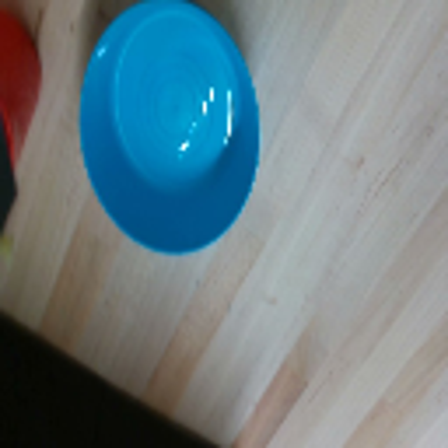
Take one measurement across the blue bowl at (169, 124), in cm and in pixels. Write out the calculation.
Actual span: about 12.9 cm
Edge pixels: (82, 127), (257, 127)
Apparent span = 257 - 82 = 175 px
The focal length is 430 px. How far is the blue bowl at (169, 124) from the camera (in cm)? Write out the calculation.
Depth = focal length * actual span / apparent span = 430 * 12.9 / 175 = 31.7 cm
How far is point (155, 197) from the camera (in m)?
0.348
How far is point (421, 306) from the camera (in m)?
0.381
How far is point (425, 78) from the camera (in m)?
0.316
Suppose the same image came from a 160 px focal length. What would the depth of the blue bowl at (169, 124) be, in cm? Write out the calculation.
Depth = focal length * actual span / apparent span = 160 * 12.9 / 175 = 11.8 cm
